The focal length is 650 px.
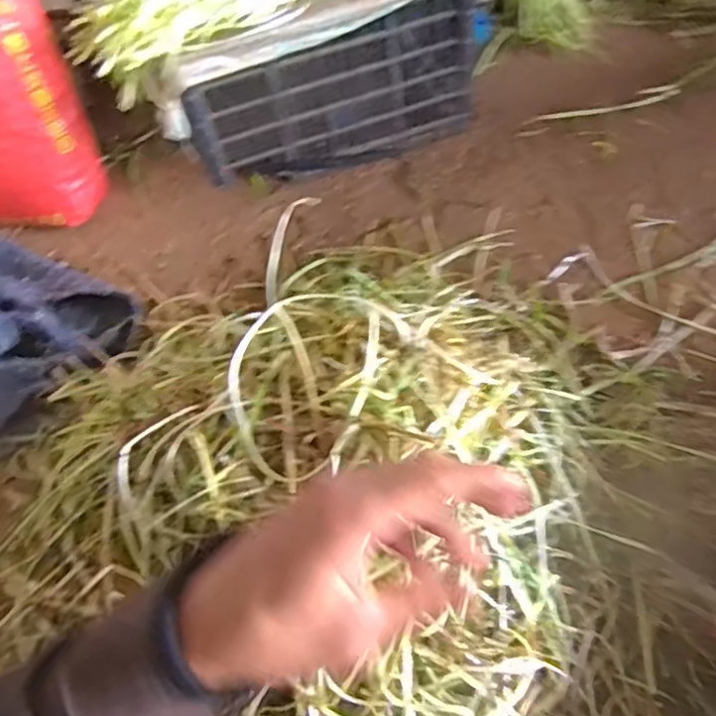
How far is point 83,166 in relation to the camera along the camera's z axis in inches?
43.84

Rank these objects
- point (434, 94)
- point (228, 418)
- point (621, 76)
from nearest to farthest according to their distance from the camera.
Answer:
point (228, 418), point (434, 94), point (621, 76)

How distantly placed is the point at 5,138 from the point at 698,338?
1084 millimetres

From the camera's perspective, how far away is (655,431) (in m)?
0.82

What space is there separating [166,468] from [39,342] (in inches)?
16.54

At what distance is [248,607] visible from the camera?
0.814ft

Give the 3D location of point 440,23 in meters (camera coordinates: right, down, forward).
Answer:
(0.136, -0.547, 1.032)

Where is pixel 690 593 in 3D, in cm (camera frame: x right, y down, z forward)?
(36.2, 25.6, 68.9)

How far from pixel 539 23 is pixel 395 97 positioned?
0.49m

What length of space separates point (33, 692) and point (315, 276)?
0.80 metres

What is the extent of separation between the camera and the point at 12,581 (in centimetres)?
76.0

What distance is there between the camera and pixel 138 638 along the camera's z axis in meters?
0.26

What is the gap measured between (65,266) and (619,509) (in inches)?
36.14

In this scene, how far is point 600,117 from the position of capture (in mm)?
1211

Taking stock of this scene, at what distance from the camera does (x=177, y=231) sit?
44.13 inches

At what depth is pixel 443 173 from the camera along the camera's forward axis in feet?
3.84

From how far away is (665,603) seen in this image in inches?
27.68

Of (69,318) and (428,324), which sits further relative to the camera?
(69,318)

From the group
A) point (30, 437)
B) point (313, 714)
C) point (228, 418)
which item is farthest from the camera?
point (30, 437)

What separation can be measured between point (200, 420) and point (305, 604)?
483 mm

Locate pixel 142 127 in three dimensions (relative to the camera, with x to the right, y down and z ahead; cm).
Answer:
(-40.7, -44.1, 126.4)

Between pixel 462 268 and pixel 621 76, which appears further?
pixel 621 76

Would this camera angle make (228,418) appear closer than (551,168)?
Yes
